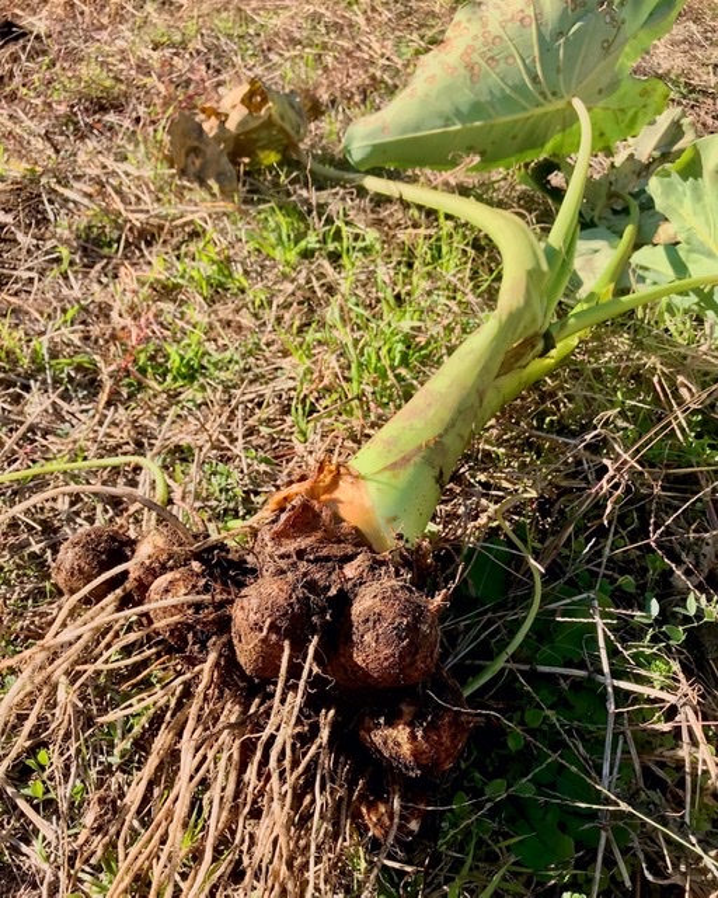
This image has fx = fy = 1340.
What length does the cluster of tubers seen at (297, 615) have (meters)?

Roughly 0.28 meters at its longest.

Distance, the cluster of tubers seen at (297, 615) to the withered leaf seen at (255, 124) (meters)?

Somewhere around 0.67 meters.

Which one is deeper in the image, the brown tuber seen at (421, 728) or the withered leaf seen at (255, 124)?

The withered leaf is the farther one.

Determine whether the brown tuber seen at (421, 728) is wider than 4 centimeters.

Yes

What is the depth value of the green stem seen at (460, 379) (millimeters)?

1009 millimeters from the camera.

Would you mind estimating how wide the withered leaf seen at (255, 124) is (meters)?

Around 0.11 meters across.

